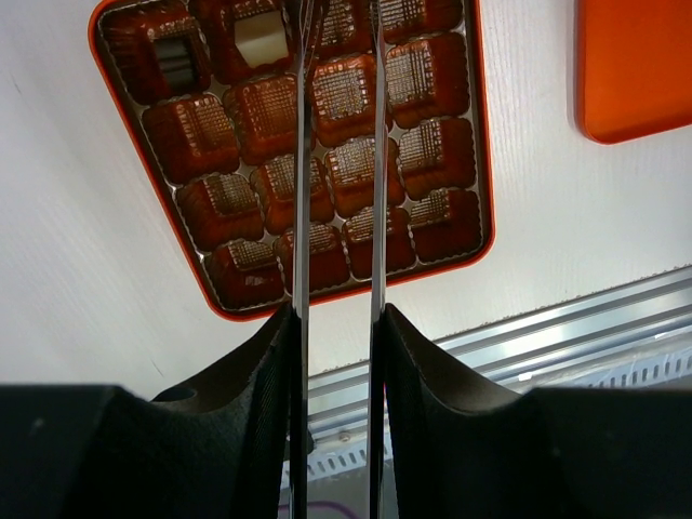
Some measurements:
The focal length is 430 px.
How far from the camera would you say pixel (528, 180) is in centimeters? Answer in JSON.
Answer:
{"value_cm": 30.6}
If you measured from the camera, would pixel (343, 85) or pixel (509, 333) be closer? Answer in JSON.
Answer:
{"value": "pixel (343, 85)"}
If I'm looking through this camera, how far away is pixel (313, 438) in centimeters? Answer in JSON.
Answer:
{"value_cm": 40.3}
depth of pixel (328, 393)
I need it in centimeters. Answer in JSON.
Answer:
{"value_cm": 38.0}
